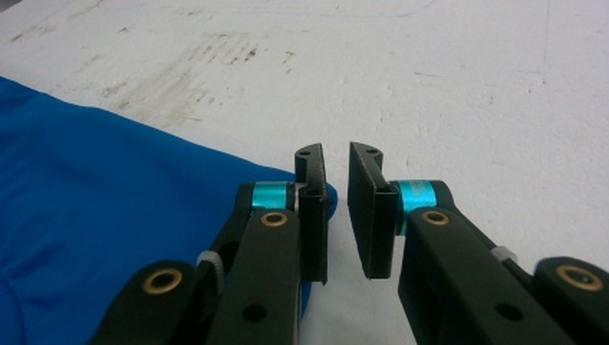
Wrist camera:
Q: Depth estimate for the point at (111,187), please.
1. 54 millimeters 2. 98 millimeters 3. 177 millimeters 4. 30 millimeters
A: 3.
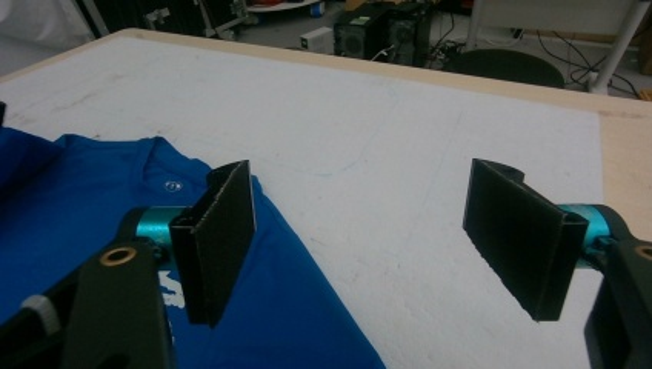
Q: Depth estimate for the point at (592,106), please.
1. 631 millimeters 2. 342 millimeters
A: 2.
